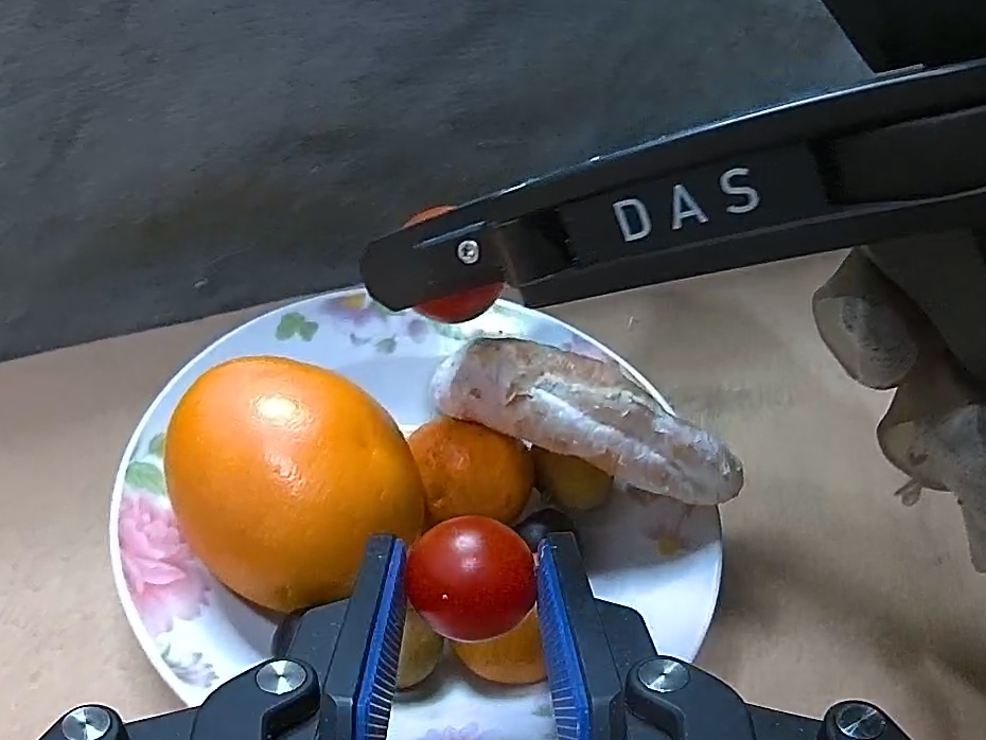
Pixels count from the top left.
Operator: How wide is the peeled citrus segment at x=558, y=400 where the fingers would close on it? Use inches.
Robot: 1.1 inches
Operator: Next: overall length of the peeled citrus segment at x=558, y=400. Use inches.
Robot: 3.6 inches
Operator: Depth estimate for the orange at x=286, y=467, please. Use inches.
Robot: 5.7 inches
